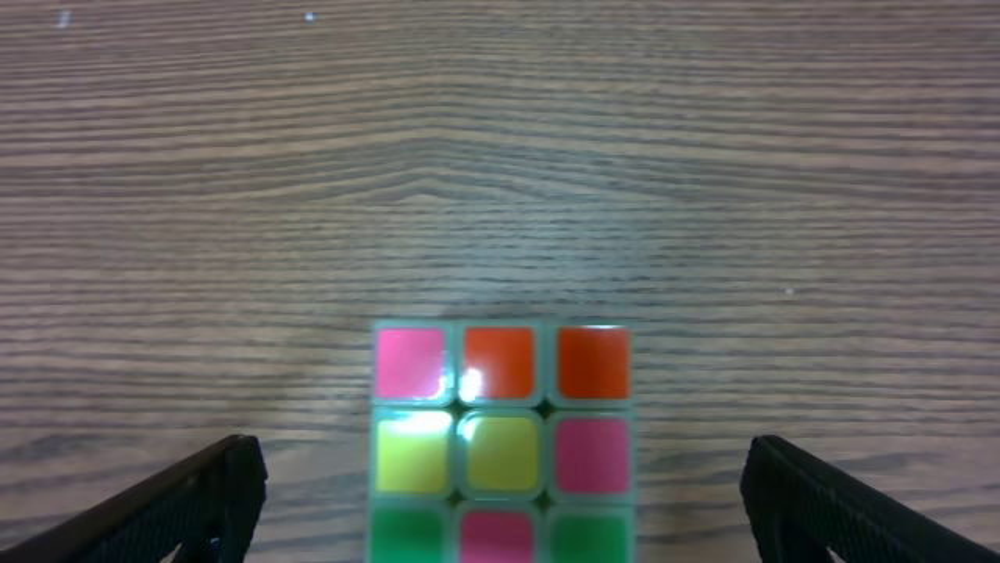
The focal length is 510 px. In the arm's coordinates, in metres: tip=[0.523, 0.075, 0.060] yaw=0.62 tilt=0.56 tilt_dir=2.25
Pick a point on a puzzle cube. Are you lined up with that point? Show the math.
Puzzle cube: pixel (503, 438)
Going straight down, the gripper lands at: (496, 455)
Error right in the image ≈ 0.002 m
Error up in the image ≈ 0.004 m
Image right, in the arm's axes = (cos(yaw), sin(yaw)) = (cos(0.62), sin(0.62)) = (0.814, 0.581)
Image up, in the arm's axes = (-sin(yaw), cos(yaw)) = (-0.581, 0.814)
Move = error right × image right + error up × image up = 0.002 × (0.814, 0.581) + 0.004 × (-0.581, 0.814) = (-0.001, 0.004) m
New position = tip + move = (0.523, 0.075) + (-0.001, 0.004) = (0.522, 0.079) m
Length of the move = √((-0.001)² + 0.004²) = 0.004 m
Lined up (within 0.02 m)? 0.004 < 0.02, so yes
